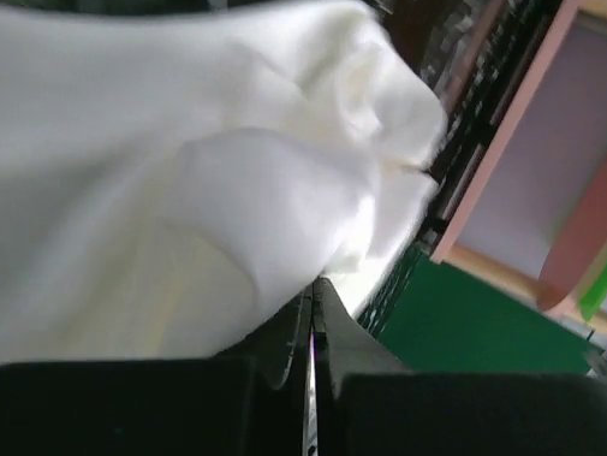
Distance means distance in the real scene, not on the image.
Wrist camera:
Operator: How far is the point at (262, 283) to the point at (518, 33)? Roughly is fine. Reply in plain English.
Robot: The distance of the point at (262, 283) from the point at (518, 33) is about 507 mm.
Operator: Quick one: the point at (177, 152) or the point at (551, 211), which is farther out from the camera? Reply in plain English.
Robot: For the point at (551, 211) versus the point at (177, 152), the deeper object is the point at (551, 211).
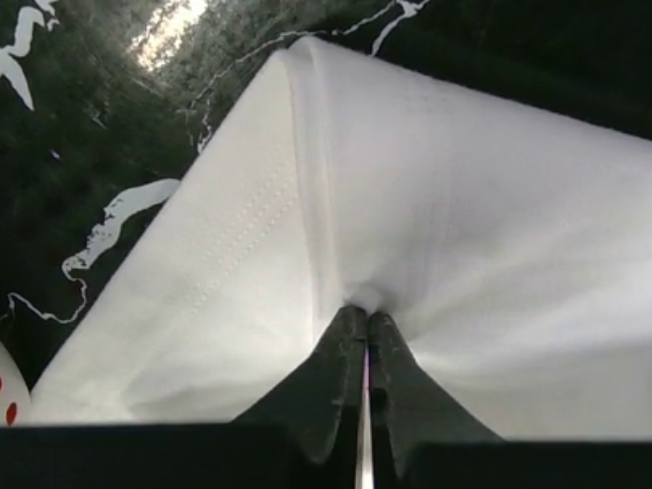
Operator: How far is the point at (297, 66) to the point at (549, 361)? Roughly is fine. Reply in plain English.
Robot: The distance of the point at (297, 66) from the point at (549, 361) is about 88 mm.
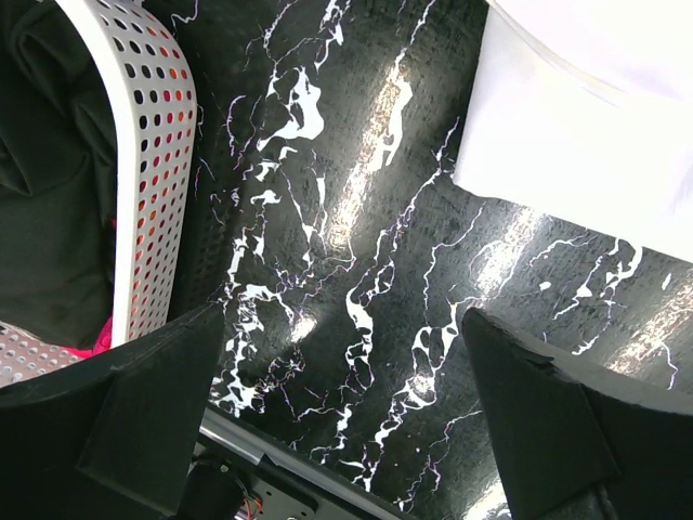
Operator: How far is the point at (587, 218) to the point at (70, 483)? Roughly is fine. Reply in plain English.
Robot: The distance of the point at (587, 218) from the point at (70, 483) is about 233 mm.
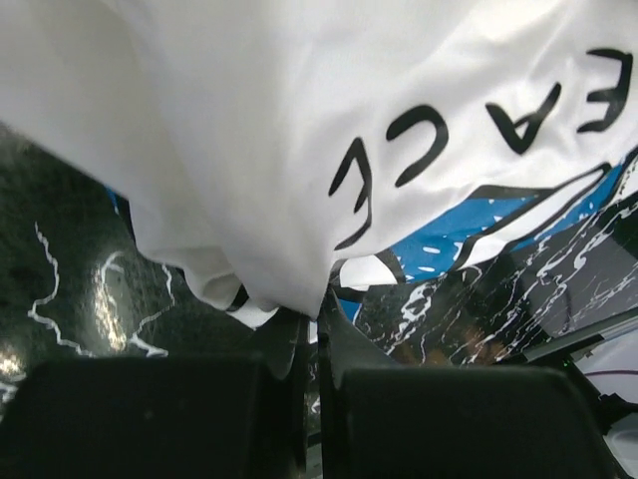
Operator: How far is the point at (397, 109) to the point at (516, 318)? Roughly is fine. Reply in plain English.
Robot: The distance of the point at (397, 109) from the point at (516, 318) is about 315 mm.
